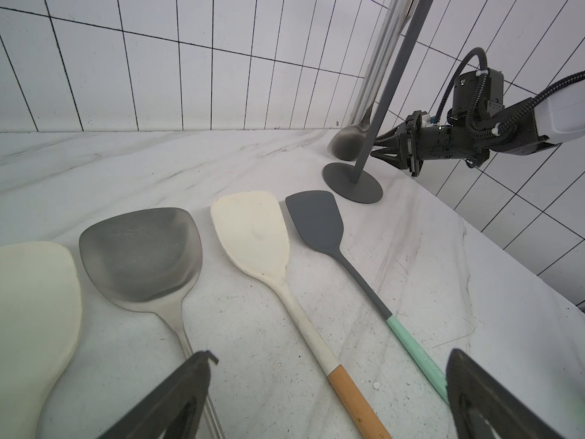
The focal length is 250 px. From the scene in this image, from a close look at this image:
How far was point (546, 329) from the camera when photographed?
1.151 feet

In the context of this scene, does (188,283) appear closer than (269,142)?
Yes

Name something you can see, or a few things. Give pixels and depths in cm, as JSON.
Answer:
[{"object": "metal spatula", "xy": [346, 142], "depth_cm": 51.6}]

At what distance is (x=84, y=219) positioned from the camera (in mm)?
306

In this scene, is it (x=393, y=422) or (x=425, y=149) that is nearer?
(x=393, y=422)

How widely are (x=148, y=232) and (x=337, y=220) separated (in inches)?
9.81

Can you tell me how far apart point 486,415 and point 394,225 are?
0.41 m

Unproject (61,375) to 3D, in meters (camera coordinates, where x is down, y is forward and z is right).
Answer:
(0.109, 0.203, -0.170)

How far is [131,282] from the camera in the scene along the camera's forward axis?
24.3 cm

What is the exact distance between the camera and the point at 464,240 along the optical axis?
1.545ft

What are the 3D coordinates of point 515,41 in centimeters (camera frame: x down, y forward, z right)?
(-33.9, 45.2, 45.1)

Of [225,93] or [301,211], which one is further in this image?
[225,93]

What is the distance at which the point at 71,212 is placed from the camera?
1.013 ft

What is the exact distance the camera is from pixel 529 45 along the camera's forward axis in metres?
0.44

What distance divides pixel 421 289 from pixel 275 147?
388 millimetres

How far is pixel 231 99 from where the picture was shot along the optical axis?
1.834 feet

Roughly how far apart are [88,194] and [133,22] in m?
0.27

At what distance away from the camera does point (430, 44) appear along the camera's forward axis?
1.913 feet
